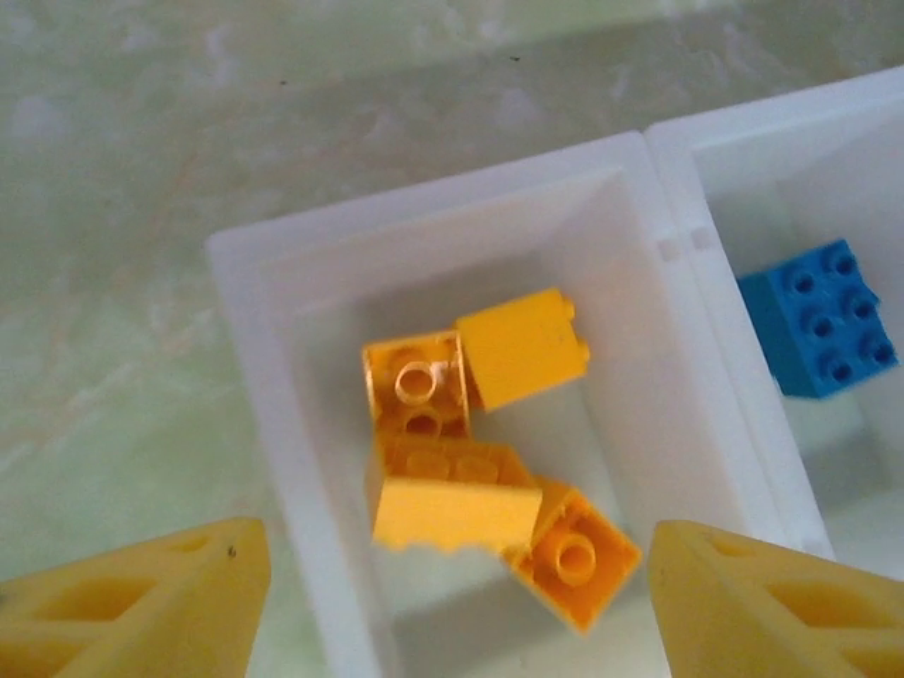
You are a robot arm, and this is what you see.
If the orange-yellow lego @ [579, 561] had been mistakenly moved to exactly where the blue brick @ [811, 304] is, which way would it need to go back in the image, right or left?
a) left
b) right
a
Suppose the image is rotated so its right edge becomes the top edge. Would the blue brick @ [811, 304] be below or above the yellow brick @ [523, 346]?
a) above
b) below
a
